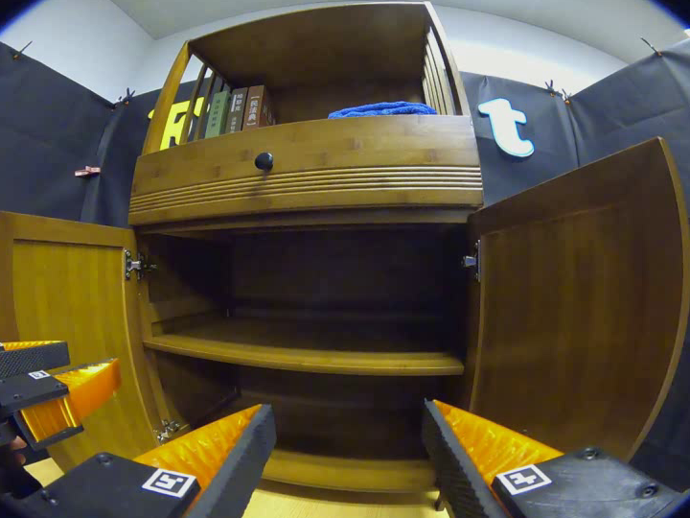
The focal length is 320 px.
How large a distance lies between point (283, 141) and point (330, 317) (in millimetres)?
499

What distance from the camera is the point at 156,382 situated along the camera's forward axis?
45.4cm

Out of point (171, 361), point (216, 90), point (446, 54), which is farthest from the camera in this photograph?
point (216, 90)

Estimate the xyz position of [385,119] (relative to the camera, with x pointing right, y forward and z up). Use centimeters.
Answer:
(5.5, 37.8, 21.7)

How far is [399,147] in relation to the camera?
372 millimetres

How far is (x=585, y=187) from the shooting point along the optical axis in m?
0.154

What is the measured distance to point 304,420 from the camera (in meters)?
0.652

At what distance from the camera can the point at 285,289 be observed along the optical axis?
0.765 m

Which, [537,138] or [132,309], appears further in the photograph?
[537,138]

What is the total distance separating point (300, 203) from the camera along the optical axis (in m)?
0.385

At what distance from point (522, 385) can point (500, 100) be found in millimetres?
1160

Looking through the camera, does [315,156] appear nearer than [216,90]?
Yes

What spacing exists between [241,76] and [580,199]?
34.34 inches

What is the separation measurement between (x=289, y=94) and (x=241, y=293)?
0.672 meters

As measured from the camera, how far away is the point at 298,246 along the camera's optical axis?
0.770 meters

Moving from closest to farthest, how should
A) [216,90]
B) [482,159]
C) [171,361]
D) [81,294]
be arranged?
[81,294] < [171,361] < [216,90] < [482,159]

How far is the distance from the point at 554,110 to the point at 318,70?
0.983m

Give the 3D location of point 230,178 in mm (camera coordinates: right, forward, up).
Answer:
(-163, 403, 131)

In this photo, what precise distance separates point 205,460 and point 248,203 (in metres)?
0.367

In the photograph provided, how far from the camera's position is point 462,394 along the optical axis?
0.369m

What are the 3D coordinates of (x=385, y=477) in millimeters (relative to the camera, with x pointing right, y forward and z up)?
(74, 421, -448)

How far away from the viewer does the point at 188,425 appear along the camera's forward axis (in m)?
0.515

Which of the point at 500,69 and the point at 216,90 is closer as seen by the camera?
the point at 216,90
